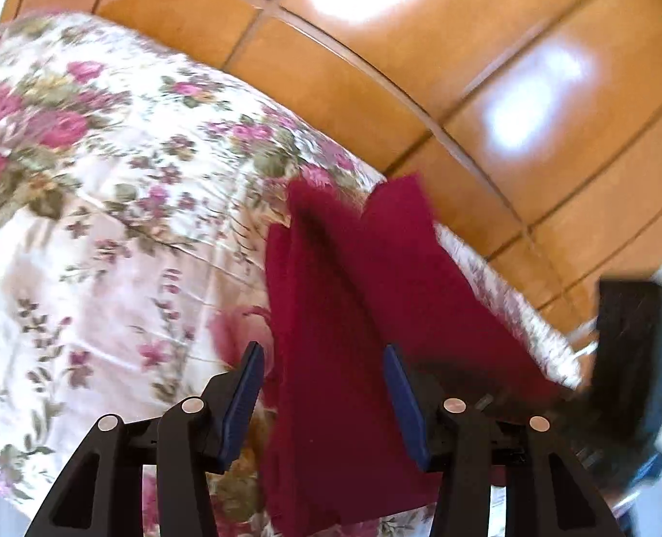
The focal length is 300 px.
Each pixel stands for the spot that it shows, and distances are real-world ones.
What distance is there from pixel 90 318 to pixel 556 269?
1002 mm

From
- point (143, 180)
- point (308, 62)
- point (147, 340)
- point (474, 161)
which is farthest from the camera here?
point (474, 161)

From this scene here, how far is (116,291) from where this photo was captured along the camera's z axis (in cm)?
12.8

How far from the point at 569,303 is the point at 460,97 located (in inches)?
33.38

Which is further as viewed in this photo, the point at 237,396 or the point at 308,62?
the point at 308,62

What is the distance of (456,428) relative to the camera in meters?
0.064

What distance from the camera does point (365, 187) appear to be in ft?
1.327

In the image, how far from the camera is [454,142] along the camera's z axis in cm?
50.1

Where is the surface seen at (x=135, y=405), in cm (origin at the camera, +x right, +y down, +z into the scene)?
(-9.2, 6.4, 10.5)

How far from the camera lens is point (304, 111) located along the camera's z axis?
48.2 cm

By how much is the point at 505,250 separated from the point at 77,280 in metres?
0.813

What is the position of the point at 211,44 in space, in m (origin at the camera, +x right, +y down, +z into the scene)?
(-0.210, -0.401, 0.383)

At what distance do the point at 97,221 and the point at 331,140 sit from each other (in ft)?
1.250

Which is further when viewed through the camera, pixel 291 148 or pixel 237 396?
pixel 291 148

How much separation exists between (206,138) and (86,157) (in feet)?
0.415

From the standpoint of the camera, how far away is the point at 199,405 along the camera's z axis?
0.070 metres

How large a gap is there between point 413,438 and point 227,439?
0.164 feet

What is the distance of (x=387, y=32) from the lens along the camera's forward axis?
1.219 ft

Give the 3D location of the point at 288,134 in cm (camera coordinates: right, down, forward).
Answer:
(-5.4, -17.3, 35.0)

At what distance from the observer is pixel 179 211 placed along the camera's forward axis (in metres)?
0.191

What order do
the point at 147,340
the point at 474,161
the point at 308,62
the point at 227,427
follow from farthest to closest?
the point at 474,161
the point at 308,62
the point at 147,340
the point at 227,427

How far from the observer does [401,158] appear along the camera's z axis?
53.7 cm

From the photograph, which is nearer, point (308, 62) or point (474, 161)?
point (308, 62)
